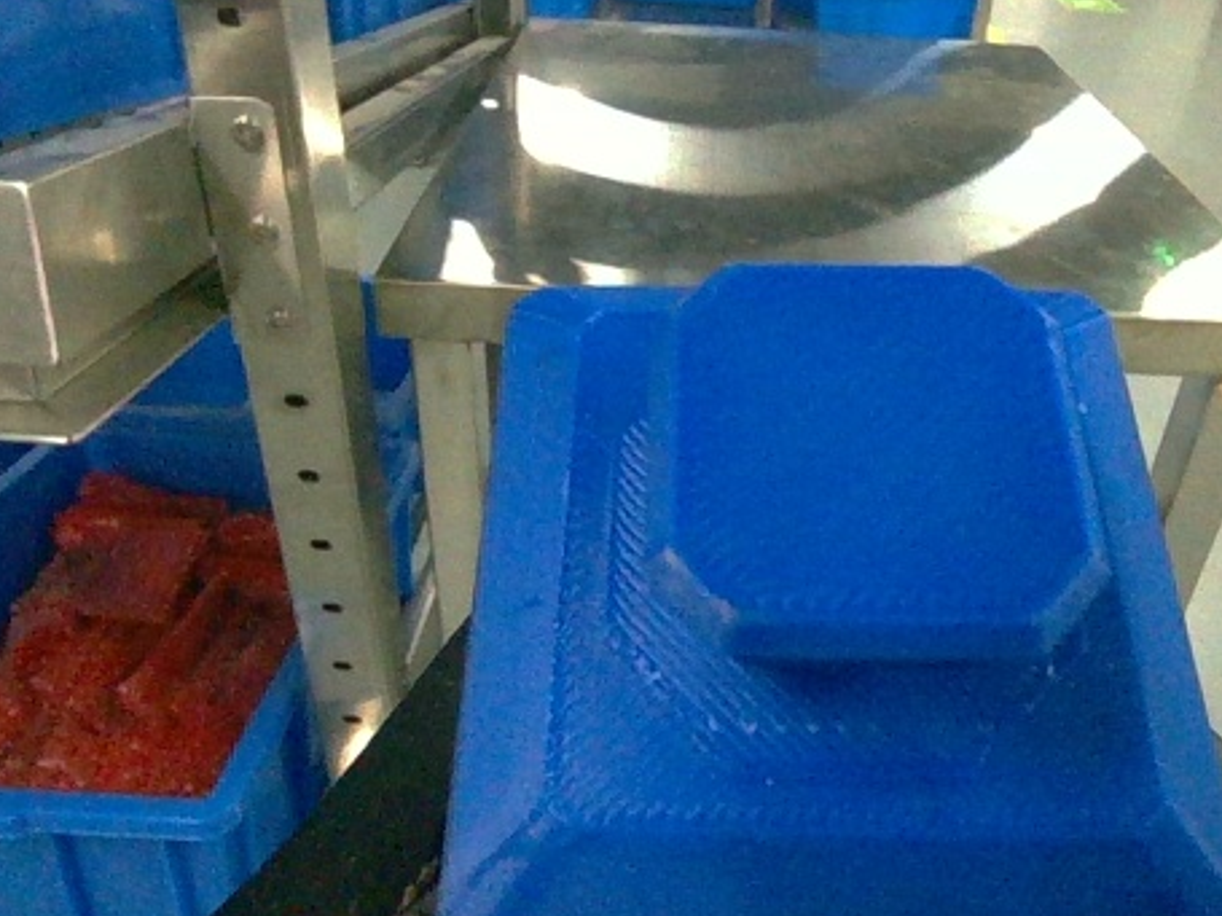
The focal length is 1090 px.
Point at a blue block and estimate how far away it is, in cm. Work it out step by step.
Pixel: (833, 694)
Edges: (477, 615), (1184, 625)
Apparent span = sqrt((1184 - 477)**2 + (625 - 615)**2) = 707 px
Real span ~ 4.3 cm
Distance = focal length * real span / apparent span = 1090 * 4.3 / 707 = 6.6 cm
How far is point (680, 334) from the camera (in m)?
0.066
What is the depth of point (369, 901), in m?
0.060
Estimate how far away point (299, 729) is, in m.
0.723
